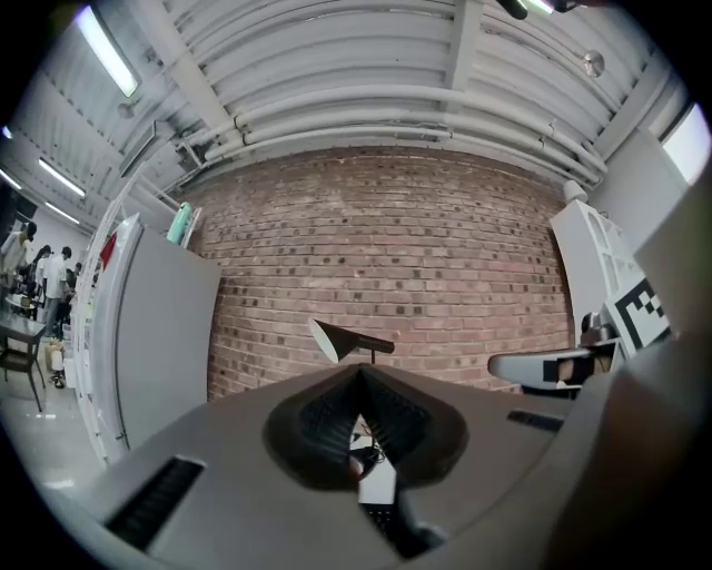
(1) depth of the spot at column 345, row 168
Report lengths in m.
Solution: approximately 1.02 meters
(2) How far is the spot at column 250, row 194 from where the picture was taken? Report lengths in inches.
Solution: approximately 41 inches
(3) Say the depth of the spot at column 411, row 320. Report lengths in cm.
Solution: approximately 72 centimeters
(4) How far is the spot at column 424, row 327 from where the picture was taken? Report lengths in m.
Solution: approximately 0.71 meters
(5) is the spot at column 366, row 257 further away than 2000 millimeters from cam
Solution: no
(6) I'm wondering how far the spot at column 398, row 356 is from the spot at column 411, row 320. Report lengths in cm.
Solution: approximately 17 centimeters
